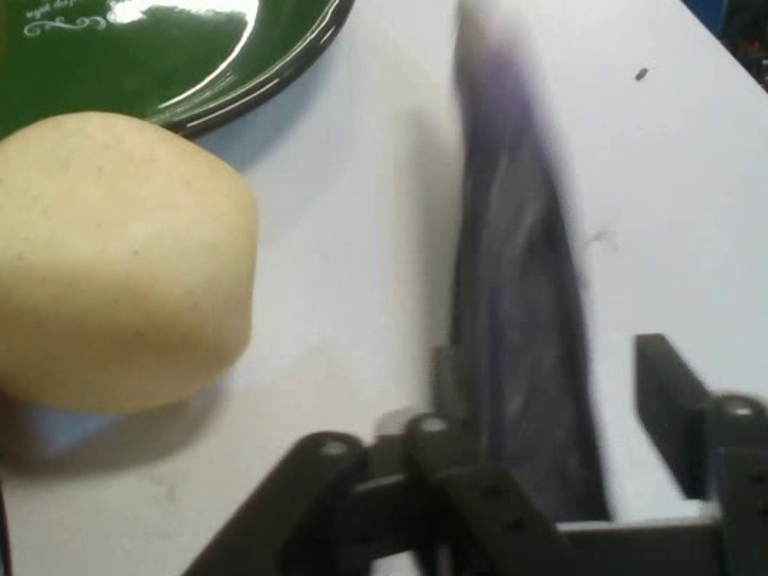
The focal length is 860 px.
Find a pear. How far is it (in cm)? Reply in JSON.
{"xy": [98, 238], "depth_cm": 19.9}
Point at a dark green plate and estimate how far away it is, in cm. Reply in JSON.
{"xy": [171, 13], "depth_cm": 33.0}
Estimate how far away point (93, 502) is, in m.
0.225
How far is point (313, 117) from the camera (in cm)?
31.3
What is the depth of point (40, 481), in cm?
22.6
